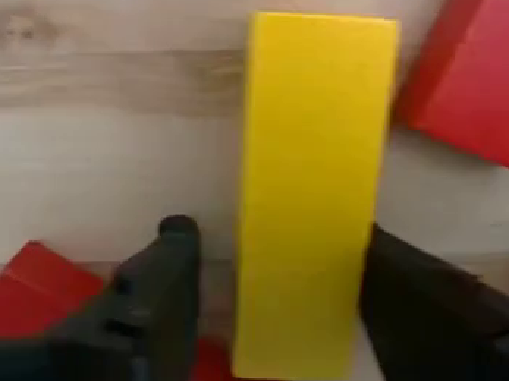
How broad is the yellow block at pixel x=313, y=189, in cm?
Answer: 2.4 cm
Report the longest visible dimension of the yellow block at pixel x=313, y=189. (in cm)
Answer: 6.7 cm
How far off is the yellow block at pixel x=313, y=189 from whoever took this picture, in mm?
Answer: 83 mm
